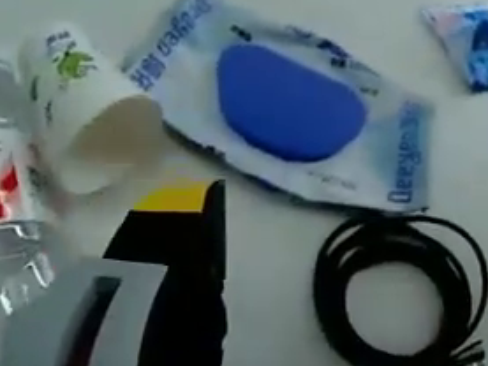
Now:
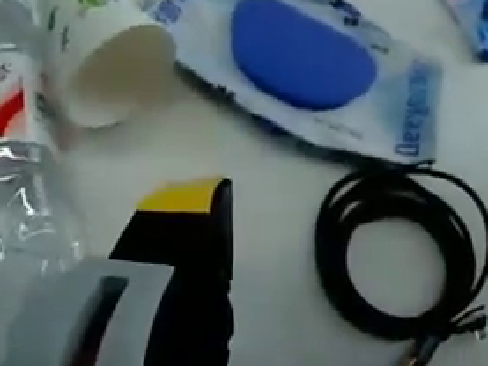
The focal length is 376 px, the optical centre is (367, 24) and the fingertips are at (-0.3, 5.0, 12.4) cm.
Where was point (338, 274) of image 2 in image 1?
[337, 317]
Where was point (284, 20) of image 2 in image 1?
[270, 67]
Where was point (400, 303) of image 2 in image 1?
[399, 342]
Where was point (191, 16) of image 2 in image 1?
[174, 71]
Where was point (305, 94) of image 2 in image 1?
[296, 146]
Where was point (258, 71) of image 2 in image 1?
[246, 125]
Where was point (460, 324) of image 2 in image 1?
[459, 358]
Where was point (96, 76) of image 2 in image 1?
[84, 147]
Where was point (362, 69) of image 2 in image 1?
[351, 114]
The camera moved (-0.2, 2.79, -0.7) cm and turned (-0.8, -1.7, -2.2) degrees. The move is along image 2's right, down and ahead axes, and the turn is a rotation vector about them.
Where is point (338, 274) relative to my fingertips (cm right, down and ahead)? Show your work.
Match in image 1: (337, 317)
Lens distortion: too large to triangulate
Depth by eye: about 17.3 cm
Right of the camera: about -1.6 cm
Down from the camera: about 13.8 cm
Offset = (right, down, depth) - fingertips = (-1.6, 13.8, 17.3) - (-0.3, 5.0, 12.4) = (-1.3, 8.8, 4.9) cm
Between the fingers? no
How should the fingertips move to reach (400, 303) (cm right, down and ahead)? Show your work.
Match in image 1: (399, 342)
Lens distortion: too large to triangulate
Depth by eye: about 17.7 cm
Right of the camera: about 1.9 cm
Down from the camera: about 16.6 cm
Offset = (right, down, depth) - fingertips = (1.9, 16.6, 17.7) - (-0.3, 5.0, 12.4) = (2.2, 11.6, 5.3) cm
Between the fingers? no
